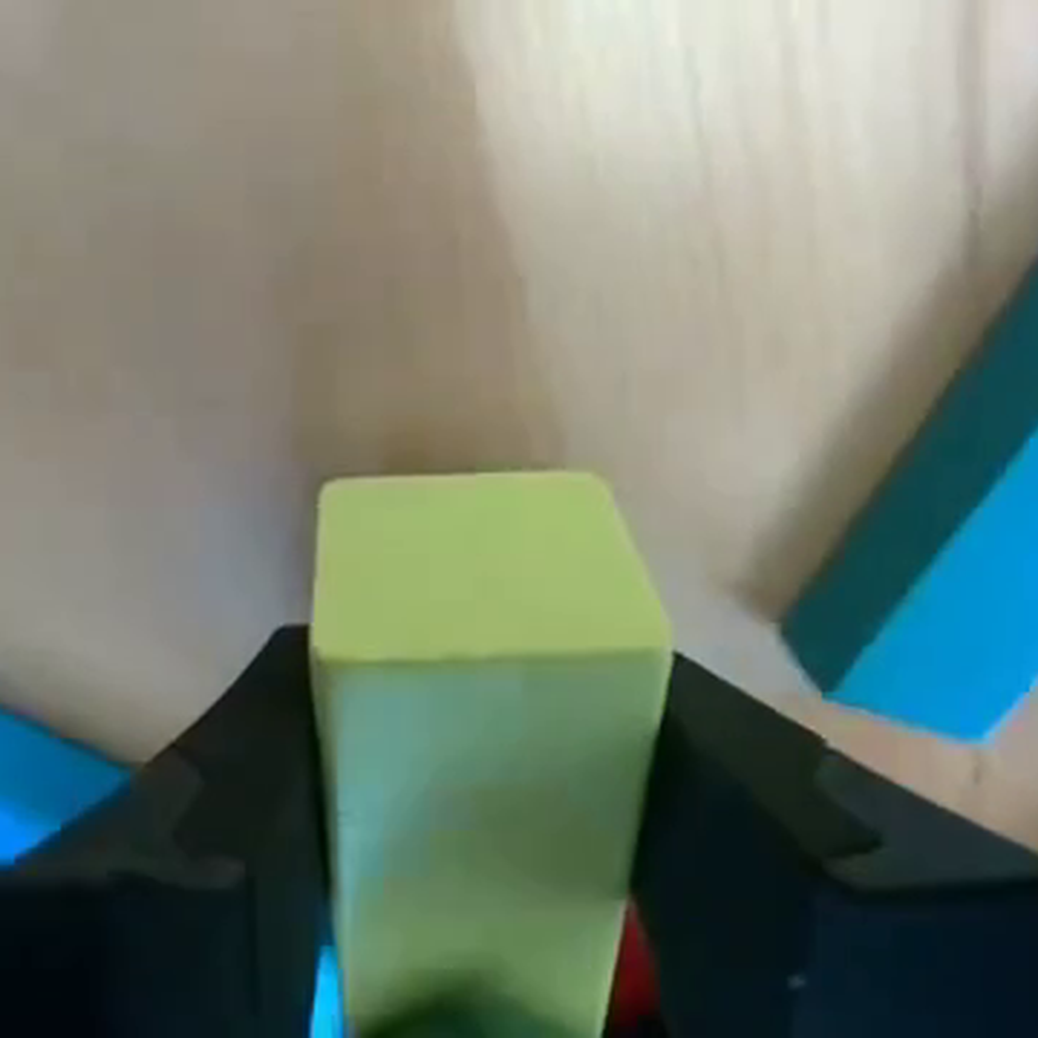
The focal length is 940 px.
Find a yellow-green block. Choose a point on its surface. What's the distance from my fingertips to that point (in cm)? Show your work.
Where the fingertips would meet: at (481, 680), depth ≈ 10.9 cm
Yellow-green block: at (488, 618), depth ≈ 7.9 cm
Ahead = object depth − fingertip depth = 7.9 − 10.9 = -3.0 cm
Right of the fingertips ≈ -0.2 cm
Down from the fingertips ≈ -1.0 cm
Straight-line distance = √(ahead² + right² + down²) = √((-3.0)² + (-0.2)² + (-1.0)²) = 3.2 cm
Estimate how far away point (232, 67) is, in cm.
8.9
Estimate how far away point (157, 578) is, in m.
0.116
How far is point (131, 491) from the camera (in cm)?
11.0
